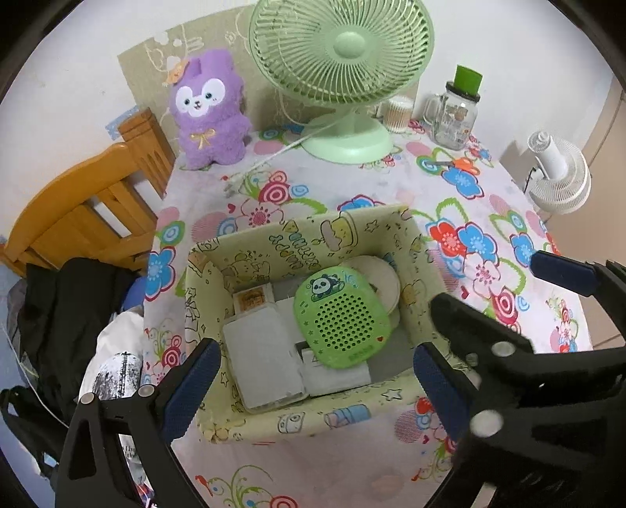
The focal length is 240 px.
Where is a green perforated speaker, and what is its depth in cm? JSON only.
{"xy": [342, 318], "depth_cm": 20.6}
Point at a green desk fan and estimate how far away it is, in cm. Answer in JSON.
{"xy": [357, 67], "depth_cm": 19.3}
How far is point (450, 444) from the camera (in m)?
0.182
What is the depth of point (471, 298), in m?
0.257
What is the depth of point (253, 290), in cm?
24.3
